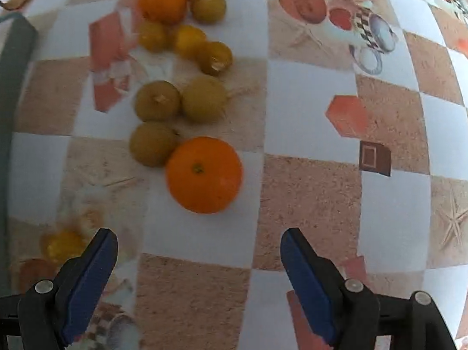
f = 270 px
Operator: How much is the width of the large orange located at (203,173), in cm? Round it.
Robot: That'd be about 4cm.
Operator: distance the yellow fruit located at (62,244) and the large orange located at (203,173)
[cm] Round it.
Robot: Close to 9cm.
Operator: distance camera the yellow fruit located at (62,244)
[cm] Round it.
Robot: The depth is 14cm.
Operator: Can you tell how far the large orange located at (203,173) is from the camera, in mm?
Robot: It's about 123mm away.
